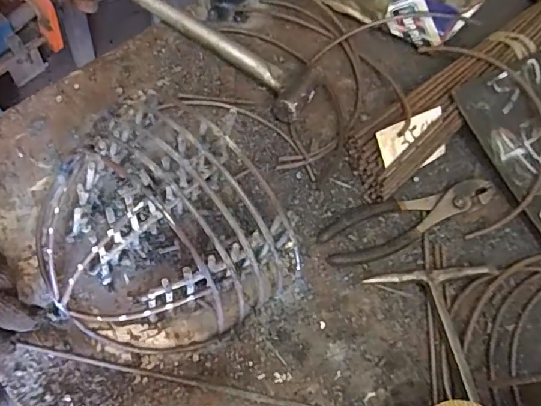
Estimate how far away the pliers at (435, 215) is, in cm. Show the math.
Opposite edges: (317, 240), (491, 182)
Real span across the line of sight ≈ 18.9 cm
Apparent span = sqrt((491 - 317)^2 + (240 - 182)^2) = 183 px
Focal length ≈ 480 px
Distance from the camera = focal length * real span / apparent span = 480 * 18.9 / 183 = 49.6 cm
